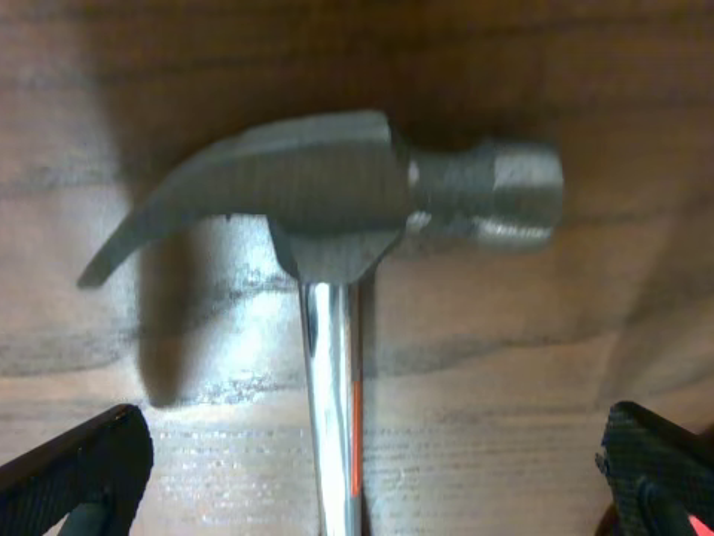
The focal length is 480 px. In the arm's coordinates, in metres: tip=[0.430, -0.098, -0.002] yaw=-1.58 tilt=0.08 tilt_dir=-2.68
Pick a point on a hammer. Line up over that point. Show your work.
Hammer: pixel (327, 173)
Where the gripper would land: (365, 420)
Gap right in the image ≈ -0.005 m
Gap up in the image ≈ 0.057 m
Image right, in the arm's axes = (cos(yaw), sin(yaw)) = (cos(-1.58), sin(-1.58)) = (-0.009, -1.000)
Image up, in the arm's axes = (-sin(yaw), cos(yaw)) = (1.000, -0.009)
Move = gap right × image right + gap up × image up = -0.005 × (-0.009, -1.000) + 0.057 × (1.000, -0.009) = (0.057, 0.004) m
Goal = tip + move = (0.430, -0.098) + (0.057, 0.004) = (0.487, -0.094) m
Length of the move = √(0.057² + 0.004²) = 0.057 m
Already lined up (within 0.02 m)? 0.057 ≥ 0.02, so no
